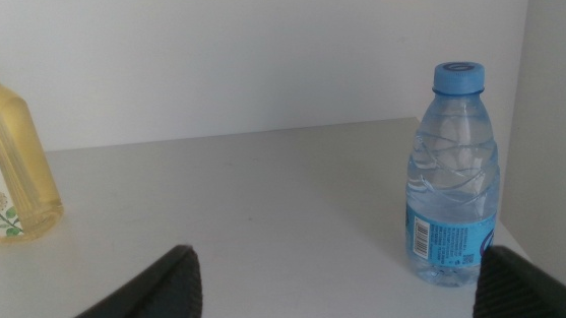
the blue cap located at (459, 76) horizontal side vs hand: right
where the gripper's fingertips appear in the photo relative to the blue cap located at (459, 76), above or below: below
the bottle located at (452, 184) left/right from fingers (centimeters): right 8.7
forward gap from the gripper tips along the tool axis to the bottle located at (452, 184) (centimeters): 18.9
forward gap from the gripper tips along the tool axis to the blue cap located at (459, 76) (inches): 7.7
